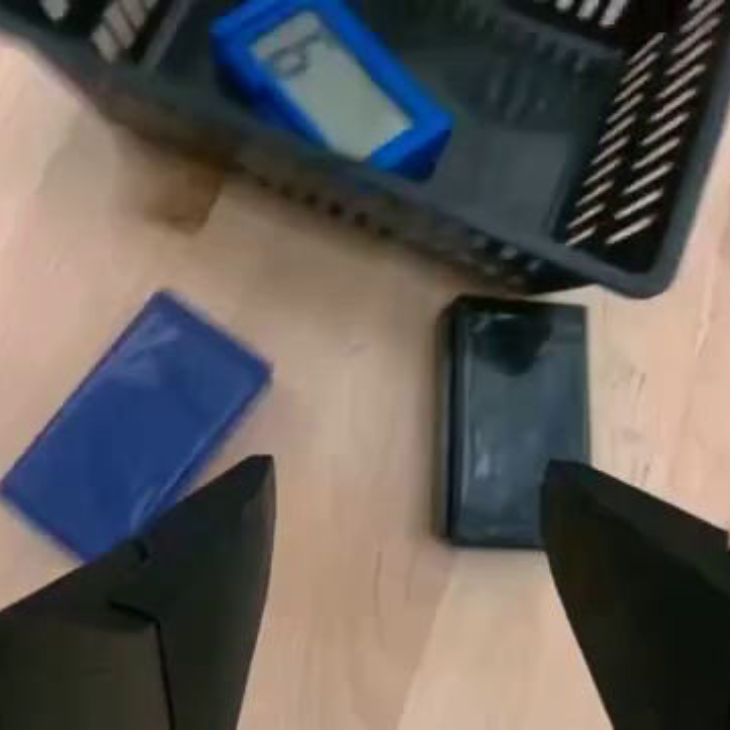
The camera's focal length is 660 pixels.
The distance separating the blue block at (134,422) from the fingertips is 2.8 inches.
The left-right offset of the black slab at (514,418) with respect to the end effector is 1.2 inches right.
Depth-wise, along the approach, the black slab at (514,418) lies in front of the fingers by 2.0 inches.
